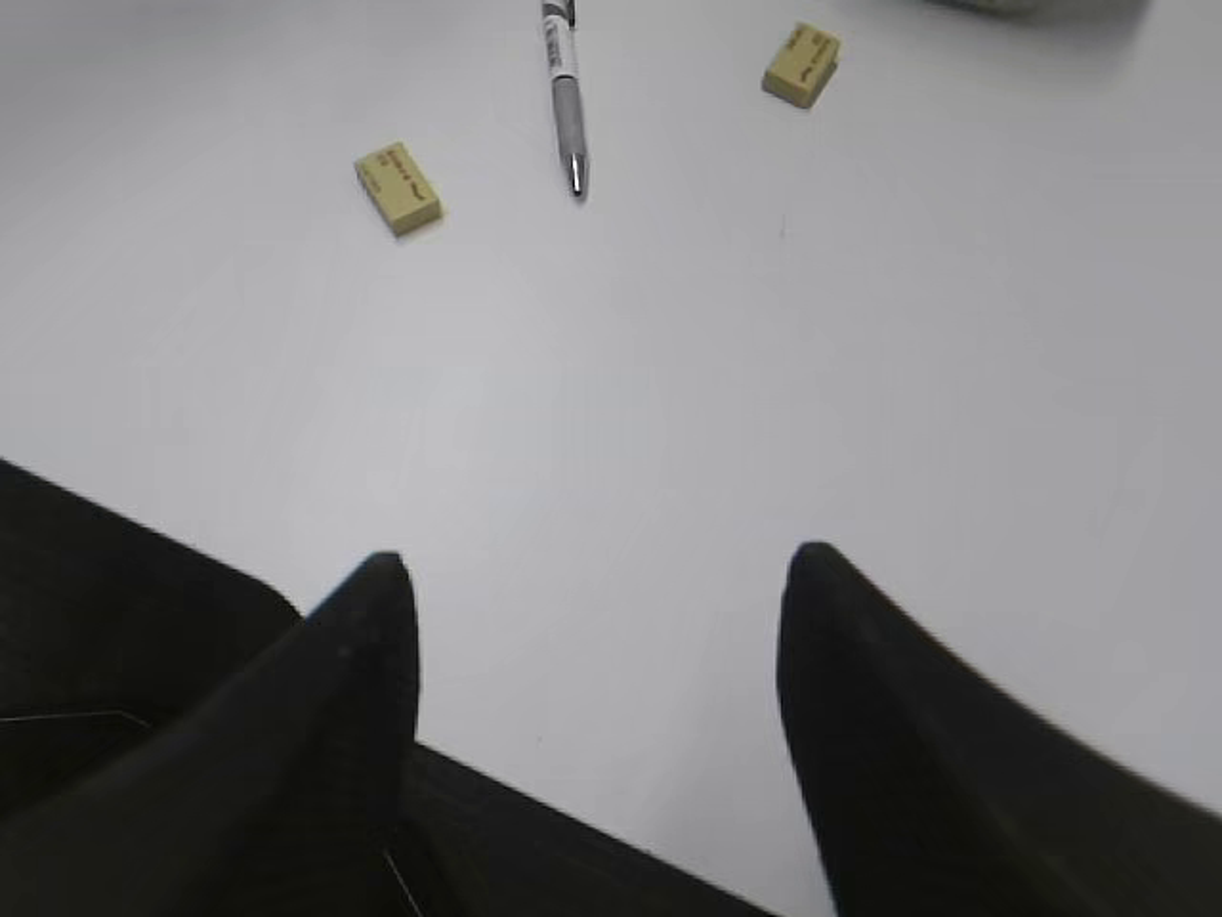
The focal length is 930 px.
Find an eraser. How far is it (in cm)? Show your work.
Pixel: (392, 180)
Edge pixels: (376, 152), (421, 225)
Apparent size = sqrt((421 - 376)^2 + (225 - 152)^2) = 86 px
True size: about 3.4 cm
Distance from the camera = focal length * true size / apparent size = 930 * 3.4 / 86 = 36.8 cm
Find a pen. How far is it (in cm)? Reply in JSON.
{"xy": [566, 71], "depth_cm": 38.8}
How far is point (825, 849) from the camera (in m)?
0.106
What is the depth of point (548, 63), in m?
0.401
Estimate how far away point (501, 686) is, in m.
0.306
